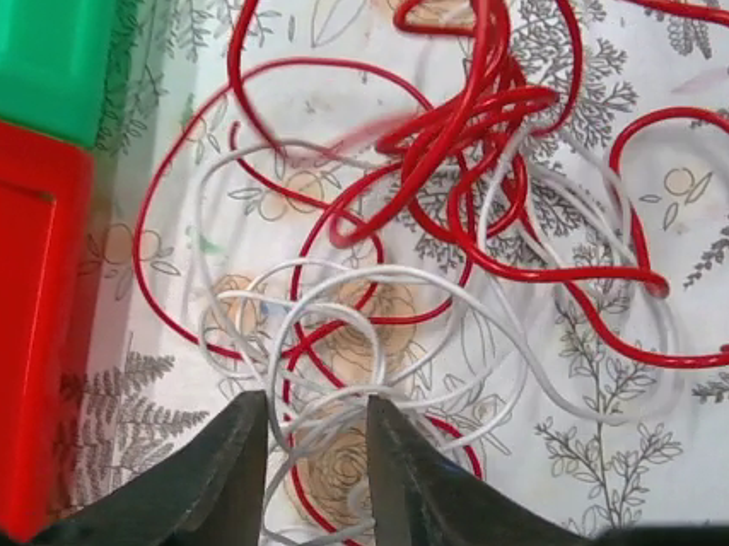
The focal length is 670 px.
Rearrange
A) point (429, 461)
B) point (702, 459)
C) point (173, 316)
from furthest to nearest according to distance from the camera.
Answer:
point (173, 316), point (702, 459), point (429, 461)

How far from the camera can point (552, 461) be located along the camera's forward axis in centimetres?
17.5

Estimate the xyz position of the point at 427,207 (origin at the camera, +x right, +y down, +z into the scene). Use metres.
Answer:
(0.018, -0.018, 0.193)

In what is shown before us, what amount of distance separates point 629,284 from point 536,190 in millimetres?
35

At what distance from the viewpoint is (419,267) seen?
0.190 meters

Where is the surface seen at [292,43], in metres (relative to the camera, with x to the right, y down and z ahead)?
(-0.022, -0.070, 0.209)

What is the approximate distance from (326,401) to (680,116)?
12.2 centimetres

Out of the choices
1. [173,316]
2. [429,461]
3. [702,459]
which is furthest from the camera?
[173,316]

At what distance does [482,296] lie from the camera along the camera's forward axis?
186mm

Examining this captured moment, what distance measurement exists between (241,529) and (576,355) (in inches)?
4.47

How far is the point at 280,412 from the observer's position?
18.6 cm

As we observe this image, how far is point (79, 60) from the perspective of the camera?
17.9 centimetres

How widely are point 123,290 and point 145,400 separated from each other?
1.36 inches

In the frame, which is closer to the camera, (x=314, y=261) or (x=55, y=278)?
(x=55, y=278)

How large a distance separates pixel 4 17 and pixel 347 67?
9.4 centimetres

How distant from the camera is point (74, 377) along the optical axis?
199mm

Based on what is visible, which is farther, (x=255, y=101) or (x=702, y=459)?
(x=255, y=101)

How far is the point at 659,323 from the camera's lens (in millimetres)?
178

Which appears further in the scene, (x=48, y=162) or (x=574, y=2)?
(x=574, y=2)

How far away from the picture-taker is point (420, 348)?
0.609 feet

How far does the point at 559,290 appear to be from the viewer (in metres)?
0.183

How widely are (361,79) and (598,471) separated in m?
0.128

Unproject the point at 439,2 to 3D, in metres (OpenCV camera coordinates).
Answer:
(0.022, -0.079, 0.204)
